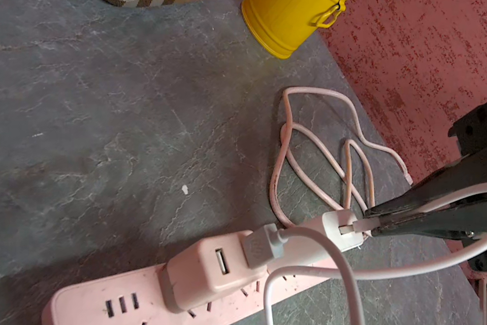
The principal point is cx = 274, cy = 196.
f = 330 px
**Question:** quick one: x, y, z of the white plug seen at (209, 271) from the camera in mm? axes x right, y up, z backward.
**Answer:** (-30, -32, -156)

